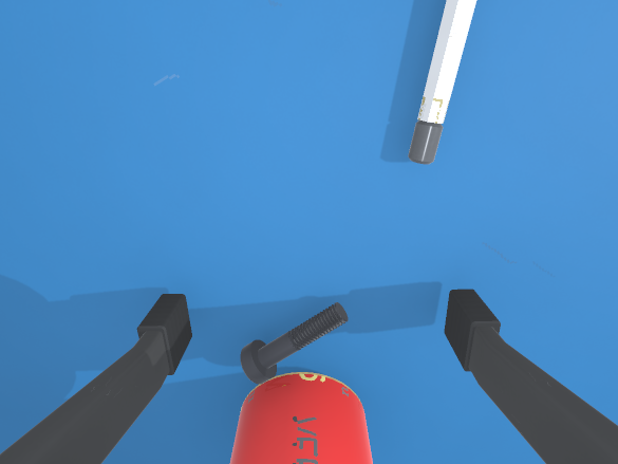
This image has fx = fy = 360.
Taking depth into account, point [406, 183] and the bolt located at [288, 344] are 2.7 in apart.
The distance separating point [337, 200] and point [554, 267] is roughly 3.3 in.
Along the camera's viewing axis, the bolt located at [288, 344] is 5.1 in out.
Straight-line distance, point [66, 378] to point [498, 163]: 7.3 in.
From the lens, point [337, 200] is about 4.7 in away.
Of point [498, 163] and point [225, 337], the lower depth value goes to point [498, 163].
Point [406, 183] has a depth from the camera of 4.6 in.
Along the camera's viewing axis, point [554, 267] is 5.1 in out.
